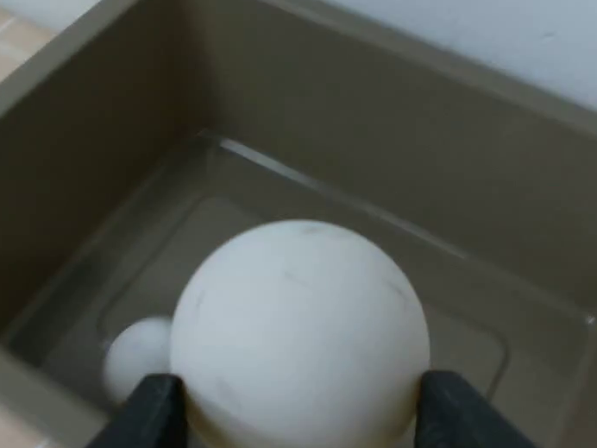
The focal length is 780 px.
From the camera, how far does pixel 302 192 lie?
16.64 inches

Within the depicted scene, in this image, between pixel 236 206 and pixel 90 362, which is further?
pixel 236 206

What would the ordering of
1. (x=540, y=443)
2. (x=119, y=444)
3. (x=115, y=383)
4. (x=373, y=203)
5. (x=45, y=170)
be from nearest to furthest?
(x=119, y=444)
(x=115, y=383)
(x=540, y=443)
(x=45, y=170)
(x=373, y=203)

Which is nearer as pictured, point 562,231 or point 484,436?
point 484,436

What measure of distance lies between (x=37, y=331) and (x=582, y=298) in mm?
258

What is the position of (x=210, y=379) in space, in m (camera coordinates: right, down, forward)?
(-0.012, 0.021, 0.104)

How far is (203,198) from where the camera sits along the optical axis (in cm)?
41.8

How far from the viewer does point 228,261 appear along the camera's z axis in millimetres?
111

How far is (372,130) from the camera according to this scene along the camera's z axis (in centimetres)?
38.1

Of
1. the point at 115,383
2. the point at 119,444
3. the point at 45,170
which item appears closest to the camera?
the point at 119,444

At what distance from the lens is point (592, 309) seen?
377 millimetres

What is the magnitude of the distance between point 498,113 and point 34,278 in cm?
22.8

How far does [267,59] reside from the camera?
0.389 metres

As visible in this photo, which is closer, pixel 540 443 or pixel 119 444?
pixel 119 444

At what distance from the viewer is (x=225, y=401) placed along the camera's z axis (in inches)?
4.07

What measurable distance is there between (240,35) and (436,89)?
0.104 m

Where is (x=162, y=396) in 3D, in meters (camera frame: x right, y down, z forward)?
(-0.018, 0.023, 0.105)

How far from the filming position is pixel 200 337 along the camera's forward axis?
4.21 inches

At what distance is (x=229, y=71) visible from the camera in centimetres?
40.5

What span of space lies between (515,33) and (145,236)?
0.202 meters

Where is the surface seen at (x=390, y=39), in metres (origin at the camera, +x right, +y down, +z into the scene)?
(0.042, -0.084, 0.357)

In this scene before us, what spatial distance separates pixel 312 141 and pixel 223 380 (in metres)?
0.309

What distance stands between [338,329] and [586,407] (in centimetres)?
26.6
